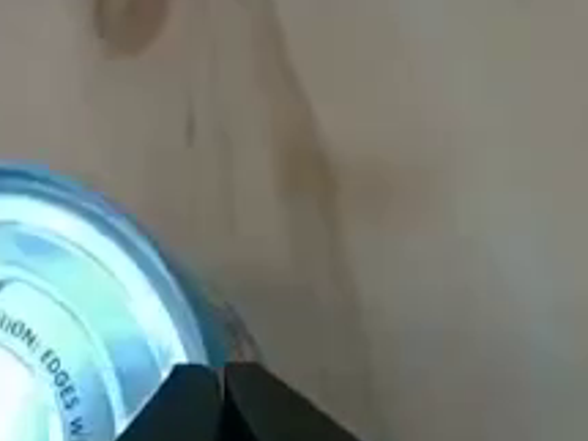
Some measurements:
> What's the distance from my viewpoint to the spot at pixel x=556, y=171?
180mm
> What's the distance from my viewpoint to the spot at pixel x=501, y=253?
173mm
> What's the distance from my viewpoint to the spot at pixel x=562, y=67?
189mm
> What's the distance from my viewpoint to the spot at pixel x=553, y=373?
164mm
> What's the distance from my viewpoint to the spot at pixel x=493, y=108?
185mm
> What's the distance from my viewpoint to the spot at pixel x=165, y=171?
179mm
